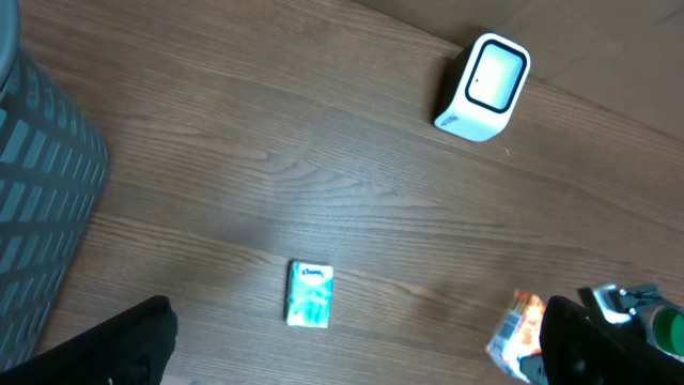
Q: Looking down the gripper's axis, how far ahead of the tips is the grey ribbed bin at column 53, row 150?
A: around 16.4 cm
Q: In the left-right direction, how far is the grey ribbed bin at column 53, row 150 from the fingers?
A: left by 20.8 cm
